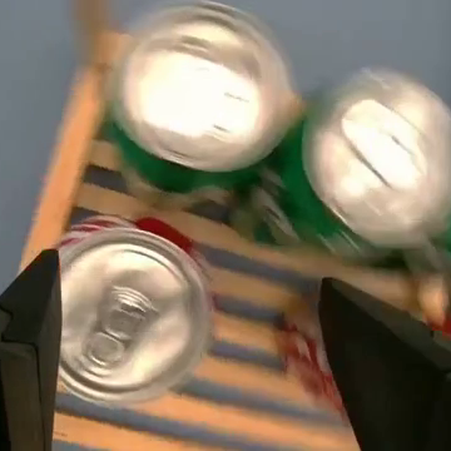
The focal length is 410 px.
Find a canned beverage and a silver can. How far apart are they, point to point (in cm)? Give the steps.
Canned beverage: at (199, 89), depth ≈ 12.1 cm
Silver can: at (383, 138), depth ≈ 12.5 cm
Gap across the image ≈ 5.9 cm
Depth gap = 12.5 − 12.1 = 0.4 cm
Straight-line distance = √(gap across the image² + depth gap²) = √(5.9² + 0.4²) = 5.9 cm
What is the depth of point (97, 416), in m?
0.231
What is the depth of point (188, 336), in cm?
12.2
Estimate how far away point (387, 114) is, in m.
0.125
